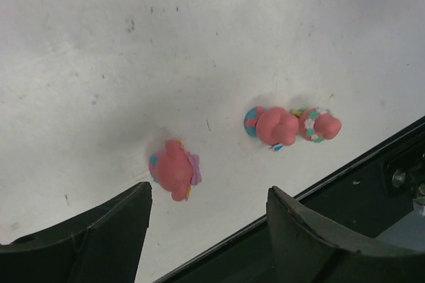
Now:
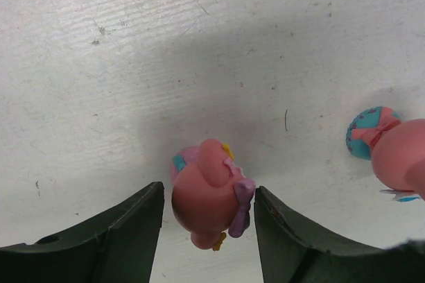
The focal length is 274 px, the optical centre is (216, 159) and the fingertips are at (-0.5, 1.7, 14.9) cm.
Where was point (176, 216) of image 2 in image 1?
[160, 185]
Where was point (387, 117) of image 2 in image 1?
[259, 111]
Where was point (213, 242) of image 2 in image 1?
[185, 193]
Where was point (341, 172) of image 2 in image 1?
[248, 148]
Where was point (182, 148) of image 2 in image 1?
[153, 152]
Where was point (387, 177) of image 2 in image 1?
[265, 139]
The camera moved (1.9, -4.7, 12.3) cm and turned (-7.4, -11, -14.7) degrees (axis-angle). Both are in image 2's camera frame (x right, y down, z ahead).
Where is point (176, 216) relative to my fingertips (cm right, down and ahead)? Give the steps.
In image 1: (160, 185)
Lens distortion: small
Corrected for the turn = (160, 185) rotated by (7.4, 11, 14.7) degrees = (213, 142)
Disparity in y = 142 - 216 = -74 px
Pixels from centre = 142 - 159 = -17 px
Depth = (focal length · move down - pixels from centre · move ahead) / disparity = (274 · (-4.7) - (-17) · 12.3) / (-74) = (-1287.8 - (-209.1)) / (-74) = -1078.7 / (-74) = 14.6 cm
Right of the camera = (x - centre x) · depth / focal length = (176 - 216) · 14.6 / 274 = -2.1 cm
Down from the camera = (y - centre y) · depth / focal length = (216 - 159) · 14.6 / 274 = 3.0 cm
From the fingertips = (right, down, depth) - fingertips = (-2.1, 3.0, 14.6) - (-0.5, 1.7, 14.9) = (-1.6, 1.3, -0.3) cm
Would closing now pinch that exact spot? yes
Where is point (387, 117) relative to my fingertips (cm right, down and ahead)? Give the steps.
In image 1: (259, 111)
Lens distortion: small
Corrected for the turn = (259, 111) rotated by (7.4, 11, 14.7) degrees = (334, 91)
Disparity in x = 334 - 387 = -53 px
Pixels from centre = 334 - 216 = 118 px
Depth = (focal length · move right - pixels from centre · move ahead) / disparity = (274 · 1.9 - 118 · 12.3) / (-53) = (520.6 - 1451.4) / (-53) = -930.8 / (-53) = 17.6 cm
Right of the camera = (x - centre x) · depth / focal length = (387 - 216) · 17.6 / 274 = 11.0 cm
Down from the camera = (y - centre y) · depth / focal length = (117 - 159) · 17.6 / 274 = -2.7 cm
From the fingertips = (right, down, depth) - fingertips = (11.0, -2.7, 17.6) - (-0.5, 1.7, 14.9) = (11.5, -4.4, 2.7) cm
Would closing now pinch that exact spot? no
